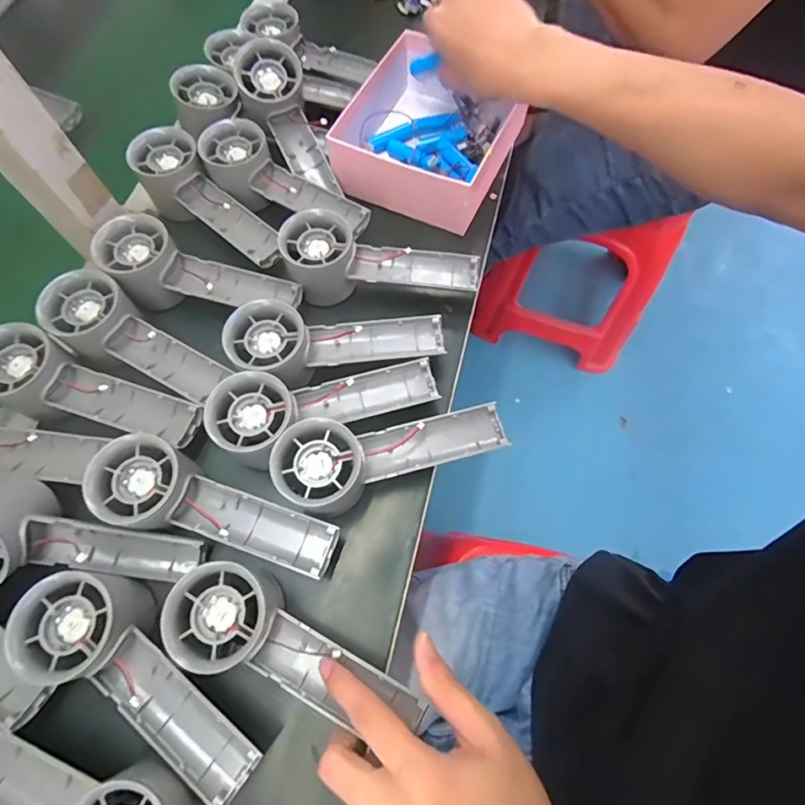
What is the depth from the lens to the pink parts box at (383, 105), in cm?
45.0
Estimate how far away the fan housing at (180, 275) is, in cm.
39.4
